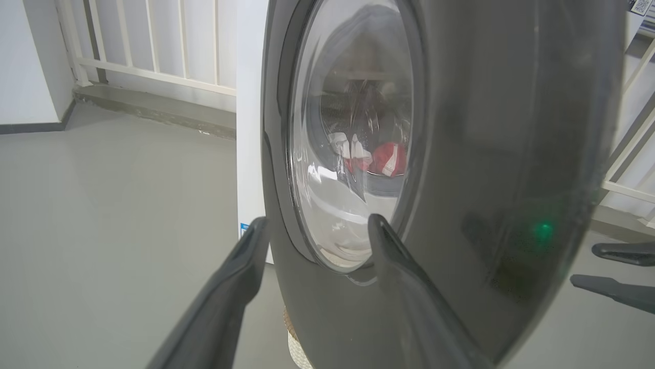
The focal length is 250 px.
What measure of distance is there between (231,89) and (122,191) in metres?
0.683

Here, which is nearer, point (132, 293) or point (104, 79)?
point (132, 293)

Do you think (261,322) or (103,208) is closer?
(261,322)

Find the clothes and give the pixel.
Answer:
(388,159)

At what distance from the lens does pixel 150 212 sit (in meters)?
0.760

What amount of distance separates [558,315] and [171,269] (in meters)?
1.037

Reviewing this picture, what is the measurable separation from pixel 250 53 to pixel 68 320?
2.075 ft

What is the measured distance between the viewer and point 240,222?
23.55 inches

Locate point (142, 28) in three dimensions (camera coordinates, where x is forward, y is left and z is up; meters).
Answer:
(1.161, 0.895, 0.743)

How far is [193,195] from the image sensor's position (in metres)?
0.857

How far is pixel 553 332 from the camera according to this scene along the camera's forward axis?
60.1 centimetres

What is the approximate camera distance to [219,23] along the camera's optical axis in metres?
1.078

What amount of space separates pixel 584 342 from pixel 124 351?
1049 millimetres

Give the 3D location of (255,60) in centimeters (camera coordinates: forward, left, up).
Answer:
(40.6, 11.6, 19.9)

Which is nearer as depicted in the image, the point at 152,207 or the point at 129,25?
the point at 152,207

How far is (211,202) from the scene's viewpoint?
0.832 metres

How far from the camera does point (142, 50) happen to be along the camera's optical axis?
122.1cm

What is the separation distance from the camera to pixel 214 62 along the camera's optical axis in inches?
46.46
